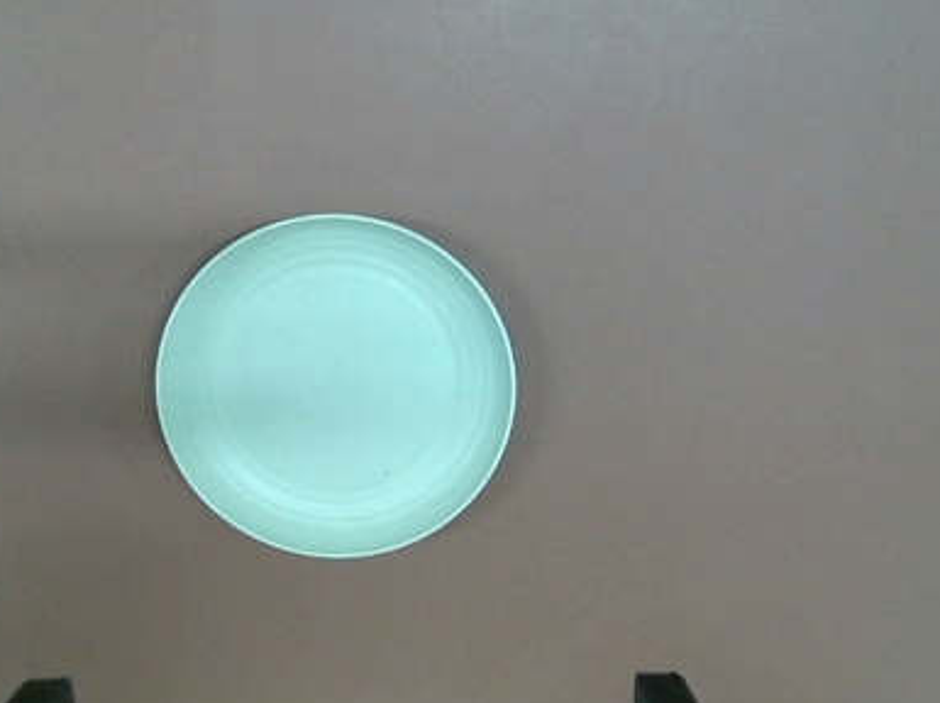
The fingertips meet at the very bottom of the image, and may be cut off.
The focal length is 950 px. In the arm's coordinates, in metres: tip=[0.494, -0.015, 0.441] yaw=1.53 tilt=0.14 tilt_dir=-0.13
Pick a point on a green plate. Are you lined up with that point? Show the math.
Green plate: pixel (333, 357)
Spot straight below the gripper: (401, 271)
Offset right in the image ≈ -0.045 m
Offset up in the image ≈ -0.055 m
Image right, in the arm's axes = (cos(yaw), sin(yaw)) = (cos(1.53), sin(1.53)) = (0.041, 0.999)
Image up, in the arm's axes = (-sin(yaw), cos(yaw)) = (-0.999, 0.041)
Move = offset right × image right + offset up × image up = -0.045 × (0.041, 0.999) + (-0.055) × (-0.999, 0.041) = (0.053, -0.047) m
Goal = tip + move = (0.494, -0.015) + (0.053, -0.047) = (0.547, -0.062) m
Length of the move = √(0.053² + (-0.047)²) = 0.071 m
Lined up (within 0.02 m)? 0.071 ≥ 0.02, so no
